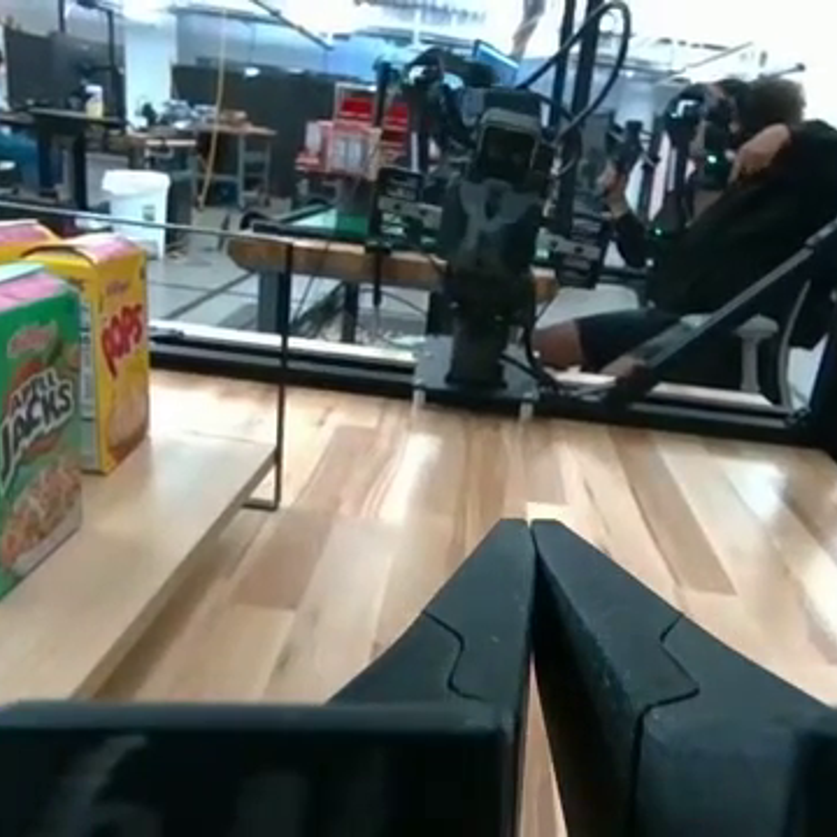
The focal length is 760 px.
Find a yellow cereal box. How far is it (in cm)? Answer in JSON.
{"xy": [98, 263], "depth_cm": 40.4}
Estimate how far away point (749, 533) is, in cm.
57.6
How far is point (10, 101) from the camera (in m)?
4.51
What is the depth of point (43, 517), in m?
0.34
